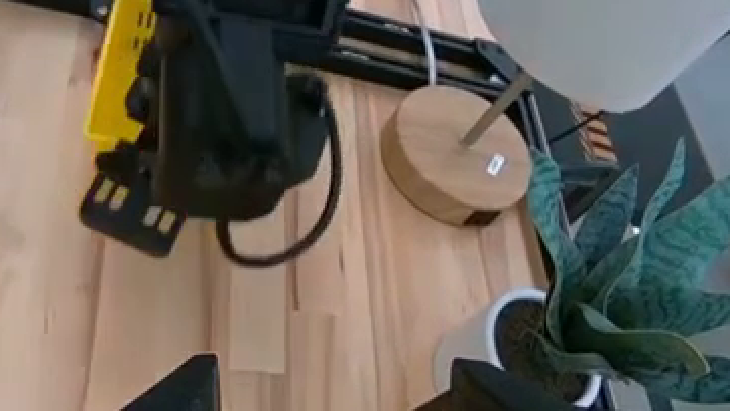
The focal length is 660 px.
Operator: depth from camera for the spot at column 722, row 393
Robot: 37cm from the camera.
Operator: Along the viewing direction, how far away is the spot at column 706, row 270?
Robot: Close to 42cm.
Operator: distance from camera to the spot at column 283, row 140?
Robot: 26cm from the camera.
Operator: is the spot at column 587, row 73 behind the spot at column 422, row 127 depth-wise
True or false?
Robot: false
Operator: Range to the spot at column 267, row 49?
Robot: 27cm, roughly.
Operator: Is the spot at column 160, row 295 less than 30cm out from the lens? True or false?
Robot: false
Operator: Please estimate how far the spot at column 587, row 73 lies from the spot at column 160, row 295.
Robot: The distance is about 33cm.
